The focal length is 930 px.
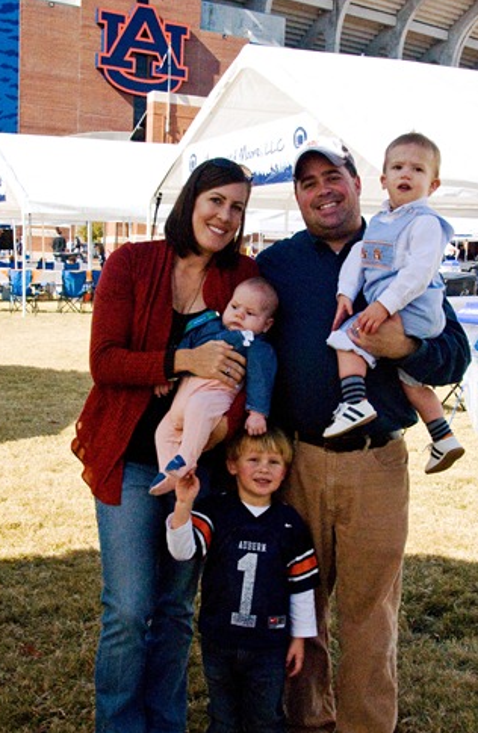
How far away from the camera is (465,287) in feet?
45.1

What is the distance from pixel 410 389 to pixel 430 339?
187 millimetres

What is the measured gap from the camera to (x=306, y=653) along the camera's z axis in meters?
3.18

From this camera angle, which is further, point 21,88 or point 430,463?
point 21,88

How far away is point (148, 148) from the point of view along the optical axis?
70.8ft

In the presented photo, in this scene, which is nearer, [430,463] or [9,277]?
[430,463]

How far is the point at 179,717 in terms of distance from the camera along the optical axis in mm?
3163

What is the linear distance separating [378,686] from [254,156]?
7.90 meters

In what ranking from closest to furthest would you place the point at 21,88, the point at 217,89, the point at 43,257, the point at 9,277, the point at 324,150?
the point at 324,150, the point at 217,89, the point at 9,277, the point at 43,257, the point at 21,88

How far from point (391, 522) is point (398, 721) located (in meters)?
1.14

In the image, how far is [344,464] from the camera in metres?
2.92

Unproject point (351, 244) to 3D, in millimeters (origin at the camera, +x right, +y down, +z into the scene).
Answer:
(364, -395, 3008)

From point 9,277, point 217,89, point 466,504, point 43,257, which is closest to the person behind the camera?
point 466,504

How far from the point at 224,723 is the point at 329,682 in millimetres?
465

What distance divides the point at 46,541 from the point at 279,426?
3.08m

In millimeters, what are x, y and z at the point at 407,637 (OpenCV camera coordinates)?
(801, 1286, 4386)

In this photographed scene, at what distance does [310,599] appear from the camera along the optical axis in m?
2.96

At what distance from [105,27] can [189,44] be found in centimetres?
492

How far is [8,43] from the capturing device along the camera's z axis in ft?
149

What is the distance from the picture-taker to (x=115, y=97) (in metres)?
50.0

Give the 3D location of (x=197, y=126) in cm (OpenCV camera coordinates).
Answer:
(-50, -292, 1140)

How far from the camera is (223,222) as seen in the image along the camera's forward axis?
286 centimetres

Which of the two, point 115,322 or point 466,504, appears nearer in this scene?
point 115,322
